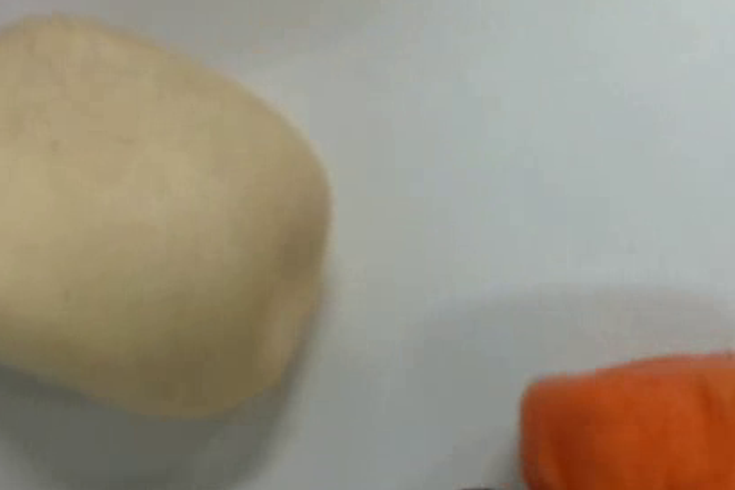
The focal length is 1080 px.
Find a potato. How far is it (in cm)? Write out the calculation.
Location: (118, 213)
Opposite edges: (57, 386), (179, 53)
Apparent span = √((179 − 57)² + (386 − 53)²) = 355 px
True span ≈ 6.7 cm
Depth = focal length × true span ÷ apparent span = 1080 × 6.7 ÷ 355 = 20.4 cm
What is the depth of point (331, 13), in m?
0.254
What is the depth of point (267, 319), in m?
0.203
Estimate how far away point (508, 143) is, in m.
0.248
